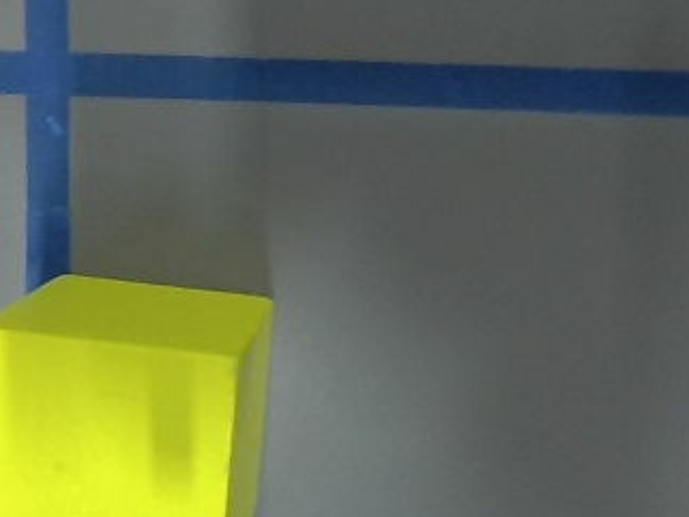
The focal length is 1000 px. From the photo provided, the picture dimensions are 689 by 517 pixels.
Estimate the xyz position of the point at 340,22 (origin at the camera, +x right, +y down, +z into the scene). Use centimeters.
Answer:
(-0.1, -5.3, 22.0)

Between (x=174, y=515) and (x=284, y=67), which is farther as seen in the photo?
(x=284, y=67)

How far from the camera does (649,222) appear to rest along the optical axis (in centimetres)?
22.3

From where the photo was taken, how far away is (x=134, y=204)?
0.752 ft

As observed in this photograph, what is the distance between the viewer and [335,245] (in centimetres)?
22.8

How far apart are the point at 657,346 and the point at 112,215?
0.128m

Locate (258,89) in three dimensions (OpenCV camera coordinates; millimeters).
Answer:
(-19, -38, 223)

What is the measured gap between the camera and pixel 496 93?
220 mm

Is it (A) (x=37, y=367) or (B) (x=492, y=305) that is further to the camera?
(B) (x=492, y=305)

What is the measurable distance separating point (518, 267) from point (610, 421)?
42 millimetres

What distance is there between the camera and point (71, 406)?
0.609ft

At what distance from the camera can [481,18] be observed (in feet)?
0.714

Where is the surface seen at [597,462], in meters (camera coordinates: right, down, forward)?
(0.058, 0.047, 0.232)

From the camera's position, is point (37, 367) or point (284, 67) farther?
point (284, 67)

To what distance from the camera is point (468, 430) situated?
0.233m

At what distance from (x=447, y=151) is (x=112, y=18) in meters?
0.081

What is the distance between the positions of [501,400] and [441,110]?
68 millimetres

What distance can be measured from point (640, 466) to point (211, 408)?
10.6cm

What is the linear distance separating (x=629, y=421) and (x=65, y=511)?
4.92 inches

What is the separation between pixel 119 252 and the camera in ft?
0.758

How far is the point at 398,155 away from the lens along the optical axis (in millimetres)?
224
